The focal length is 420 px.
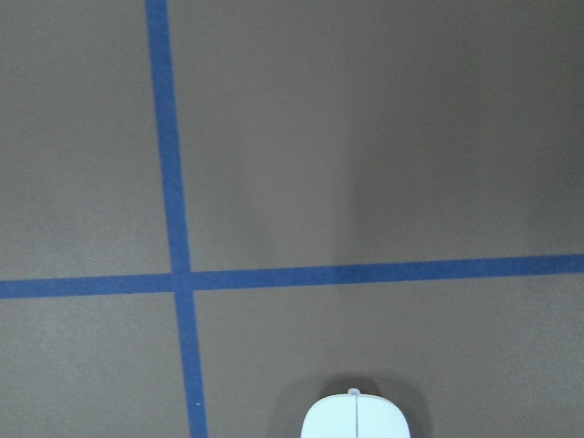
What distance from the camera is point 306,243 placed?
22.3 cm

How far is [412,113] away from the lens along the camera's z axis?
0.691 ft

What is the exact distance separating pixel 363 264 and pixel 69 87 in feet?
0.570

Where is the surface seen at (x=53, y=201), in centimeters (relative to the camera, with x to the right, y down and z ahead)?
(-12.5, -1.0, 22.2)

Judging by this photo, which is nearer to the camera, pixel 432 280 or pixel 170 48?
pixel 170 48

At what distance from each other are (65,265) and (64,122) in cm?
7.6

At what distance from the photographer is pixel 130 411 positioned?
9.63 inches

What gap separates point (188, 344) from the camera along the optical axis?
0.768ft

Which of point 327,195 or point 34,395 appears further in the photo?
point 34,395

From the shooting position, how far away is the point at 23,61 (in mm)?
207

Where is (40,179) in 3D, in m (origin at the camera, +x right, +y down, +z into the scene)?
(-0.130, -0.021, 0.219)

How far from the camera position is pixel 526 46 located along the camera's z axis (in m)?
0.205

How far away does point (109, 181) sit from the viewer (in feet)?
0.715

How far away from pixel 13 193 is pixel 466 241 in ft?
0.784

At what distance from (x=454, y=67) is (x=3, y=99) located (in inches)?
8.84

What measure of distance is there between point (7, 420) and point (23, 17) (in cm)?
22.3

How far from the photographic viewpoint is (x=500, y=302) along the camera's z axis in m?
0.229

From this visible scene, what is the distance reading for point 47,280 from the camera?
23.1cm

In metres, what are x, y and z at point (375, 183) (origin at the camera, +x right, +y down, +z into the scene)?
(0.043, -0.019, 0.217)

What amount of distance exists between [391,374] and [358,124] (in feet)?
0.457
